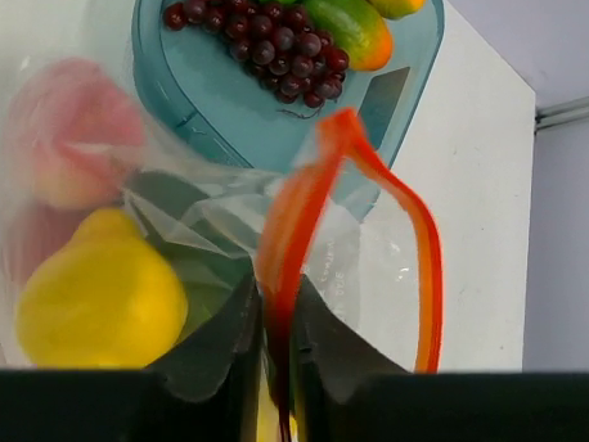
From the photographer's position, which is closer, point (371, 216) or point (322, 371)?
point (322, 371)

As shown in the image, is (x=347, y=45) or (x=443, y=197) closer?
(x=347, y=45)

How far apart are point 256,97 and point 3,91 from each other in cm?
21.9

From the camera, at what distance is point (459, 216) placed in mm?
682

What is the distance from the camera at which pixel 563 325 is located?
2.622 feet

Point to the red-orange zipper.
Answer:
(437, 284)

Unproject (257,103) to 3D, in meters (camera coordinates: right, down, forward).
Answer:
(-0.035, -0.112, 0.479)

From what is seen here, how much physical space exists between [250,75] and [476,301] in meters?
0.43

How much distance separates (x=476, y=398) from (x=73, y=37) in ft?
1.34

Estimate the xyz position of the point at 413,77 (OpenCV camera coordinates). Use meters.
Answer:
(0.122, -0.147, 0.517)

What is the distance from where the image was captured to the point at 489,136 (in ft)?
2.50

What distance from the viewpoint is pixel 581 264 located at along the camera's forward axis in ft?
2.66

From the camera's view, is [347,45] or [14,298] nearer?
[14,298]

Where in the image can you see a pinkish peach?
(72, 148)

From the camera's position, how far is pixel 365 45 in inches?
20.11

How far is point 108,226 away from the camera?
25.7 cm

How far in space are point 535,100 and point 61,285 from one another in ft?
2.92

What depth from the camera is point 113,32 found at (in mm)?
392

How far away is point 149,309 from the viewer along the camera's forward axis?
0.22m
